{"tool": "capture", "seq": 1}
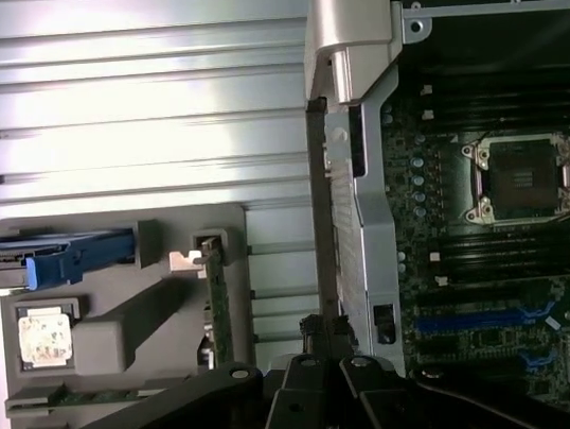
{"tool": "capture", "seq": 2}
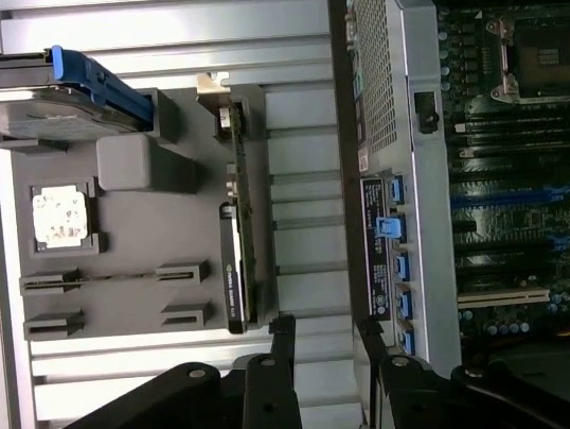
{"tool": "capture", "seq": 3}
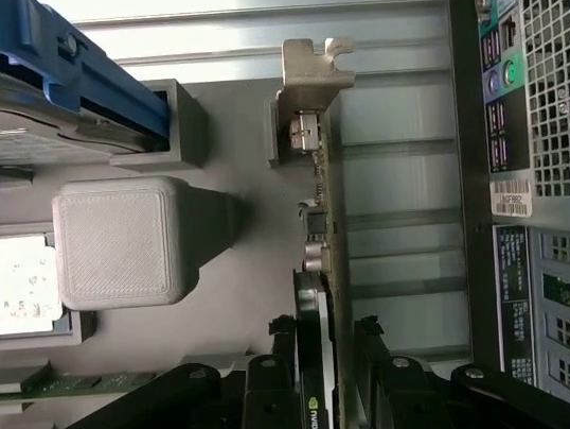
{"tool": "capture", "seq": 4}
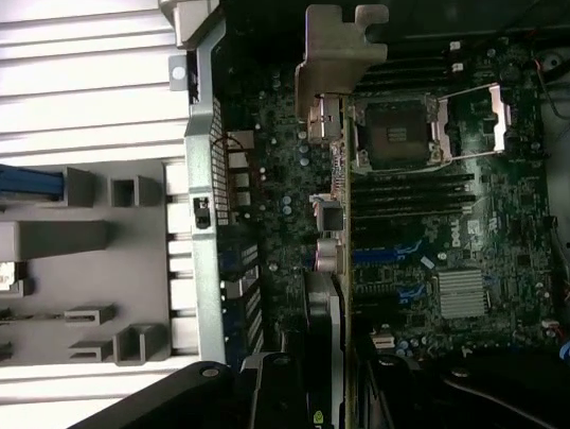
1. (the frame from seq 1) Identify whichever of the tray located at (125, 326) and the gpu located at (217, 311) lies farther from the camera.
The gpu.
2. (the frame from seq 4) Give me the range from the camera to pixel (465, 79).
39.8 cm.
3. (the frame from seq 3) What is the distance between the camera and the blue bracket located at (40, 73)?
9.6 cm.
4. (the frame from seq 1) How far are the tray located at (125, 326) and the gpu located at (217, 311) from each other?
7.8 cm.
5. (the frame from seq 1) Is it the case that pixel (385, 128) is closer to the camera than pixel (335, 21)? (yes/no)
No.
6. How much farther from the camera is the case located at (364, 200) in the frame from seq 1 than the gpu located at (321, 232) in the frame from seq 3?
6.0 cm.
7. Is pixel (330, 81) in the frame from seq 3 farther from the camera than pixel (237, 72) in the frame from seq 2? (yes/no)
No.
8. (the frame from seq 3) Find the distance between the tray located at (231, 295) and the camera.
23.4 cm.
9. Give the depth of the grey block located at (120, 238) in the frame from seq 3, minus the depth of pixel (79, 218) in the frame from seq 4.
-35.4 cm.
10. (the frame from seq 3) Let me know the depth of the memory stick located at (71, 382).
22.5 cm.
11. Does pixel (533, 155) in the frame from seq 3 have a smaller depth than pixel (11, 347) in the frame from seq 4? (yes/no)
Yes.
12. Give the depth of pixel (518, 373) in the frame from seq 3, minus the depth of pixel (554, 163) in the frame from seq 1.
-12.3 cm.
